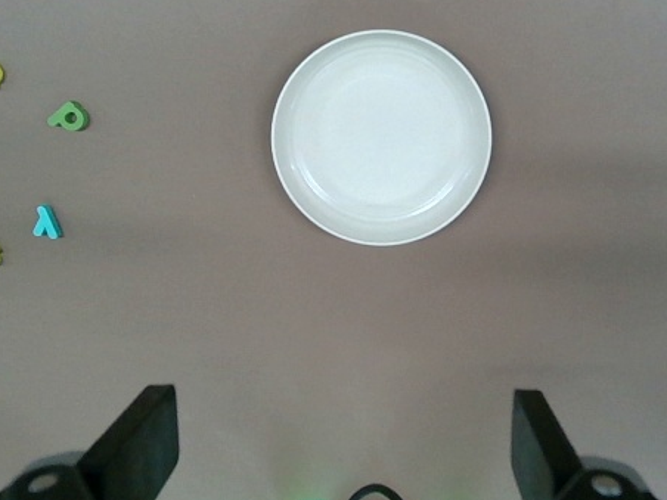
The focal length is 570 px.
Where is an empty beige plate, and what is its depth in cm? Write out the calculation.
Pixel: (381, 137)
Edge pixels: (270, 137), (492, 137)
Span in the image = 492 − 270 = 222 px
Physical span ≈ 20.0 cm
Distance from the camera = focal length × physical span / span in the image = 570 × 20.0 / 222 = 51.4 cm
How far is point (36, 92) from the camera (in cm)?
52.6
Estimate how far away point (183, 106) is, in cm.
53.0
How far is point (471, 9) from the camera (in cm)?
50.4
